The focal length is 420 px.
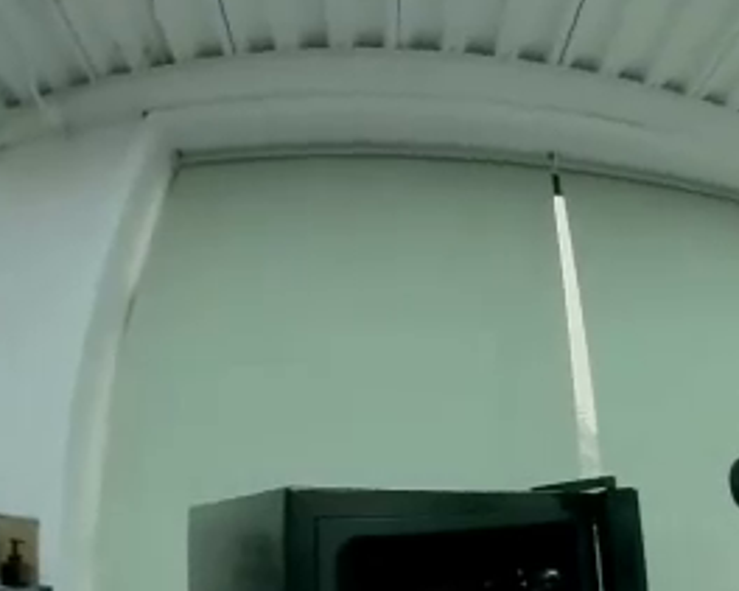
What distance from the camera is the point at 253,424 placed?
142.1 cm

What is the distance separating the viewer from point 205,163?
2023 millimetres

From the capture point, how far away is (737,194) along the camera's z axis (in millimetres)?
1784

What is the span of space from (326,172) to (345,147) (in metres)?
0.17

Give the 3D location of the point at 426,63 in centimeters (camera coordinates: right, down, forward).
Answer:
(20.2, -102.3, 184.1)

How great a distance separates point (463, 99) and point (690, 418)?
5.345 ft

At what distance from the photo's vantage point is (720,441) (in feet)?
3.98

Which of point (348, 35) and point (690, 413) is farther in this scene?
point (348, 35)

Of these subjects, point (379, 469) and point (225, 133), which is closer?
point (379, 469)

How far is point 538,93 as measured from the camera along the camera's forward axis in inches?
70.12

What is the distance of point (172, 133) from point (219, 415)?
131.6 centimetres

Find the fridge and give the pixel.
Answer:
[418,561]

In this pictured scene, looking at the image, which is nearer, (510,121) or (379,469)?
(379,469)

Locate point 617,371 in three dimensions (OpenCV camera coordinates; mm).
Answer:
(932, 255, 1406)

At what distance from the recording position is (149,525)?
4.214 ft

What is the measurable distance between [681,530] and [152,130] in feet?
8.93

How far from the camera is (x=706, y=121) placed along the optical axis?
1695 millimetres

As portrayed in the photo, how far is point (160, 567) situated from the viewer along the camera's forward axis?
121.0cm
